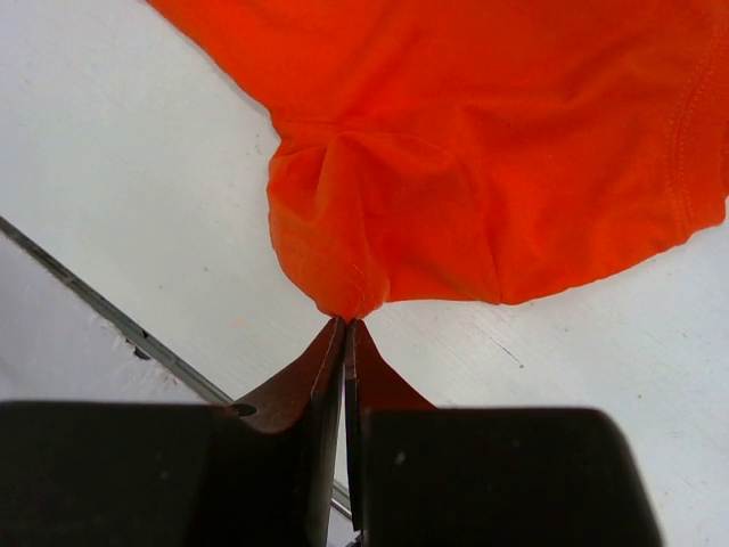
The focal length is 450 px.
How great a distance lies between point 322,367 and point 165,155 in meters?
0.24

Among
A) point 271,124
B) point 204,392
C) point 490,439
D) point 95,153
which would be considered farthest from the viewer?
point 204,392

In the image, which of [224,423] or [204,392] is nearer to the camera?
[224,423]

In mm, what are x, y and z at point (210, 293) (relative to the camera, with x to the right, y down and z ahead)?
(-105, 9, 301)

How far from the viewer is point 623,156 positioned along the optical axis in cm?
23.0

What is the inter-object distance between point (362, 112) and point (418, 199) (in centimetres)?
6.0

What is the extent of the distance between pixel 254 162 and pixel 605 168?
19.8cm

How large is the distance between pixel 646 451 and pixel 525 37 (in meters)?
0.26

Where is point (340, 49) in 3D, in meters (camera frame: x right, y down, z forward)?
(-0.014, -0.127, 0.243)

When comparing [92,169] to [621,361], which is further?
[92,169]

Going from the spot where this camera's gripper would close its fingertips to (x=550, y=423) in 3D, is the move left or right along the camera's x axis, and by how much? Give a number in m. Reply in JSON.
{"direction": "right", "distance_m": 0.020}

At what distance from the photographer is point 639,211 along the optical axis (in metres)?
0.23

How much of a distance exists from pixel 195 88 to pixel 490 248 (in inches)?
7.81

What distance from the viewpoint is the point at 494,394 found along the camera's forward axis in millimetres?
287

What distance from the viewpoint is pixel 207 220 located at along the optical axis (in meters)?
0.29

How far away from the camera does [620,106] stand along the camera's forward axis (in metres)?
0.23

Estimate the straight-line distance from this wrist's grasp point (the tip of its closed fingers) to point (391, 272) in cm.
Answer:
11.1

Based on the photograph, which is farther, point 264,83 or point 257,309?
point 257,309

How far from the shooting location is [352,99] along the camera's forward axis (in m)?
0.25

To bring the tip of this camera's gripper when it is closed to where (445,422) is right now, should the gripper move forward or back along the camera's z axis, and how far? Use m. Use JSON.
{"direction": "back", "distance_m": 0.116}

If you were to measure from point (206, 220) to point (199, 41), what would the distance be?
0.10 m

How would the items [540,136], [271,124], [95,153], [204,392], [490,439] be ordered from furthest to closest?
[204,392]
[95,153]
[271,124]
[540,136]
[490,439]

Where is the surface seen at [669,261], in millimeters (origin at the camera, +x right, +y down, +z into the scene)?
(171, -11, 247)

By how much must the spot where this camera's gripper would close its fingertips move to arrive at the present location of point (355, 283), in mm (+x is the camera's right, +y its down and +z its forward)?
(2, -15, 54)

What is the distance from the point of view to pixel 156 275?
0.30m

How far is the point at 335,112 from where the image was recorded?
0.25 m

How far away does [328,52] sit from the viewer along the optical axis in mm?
245
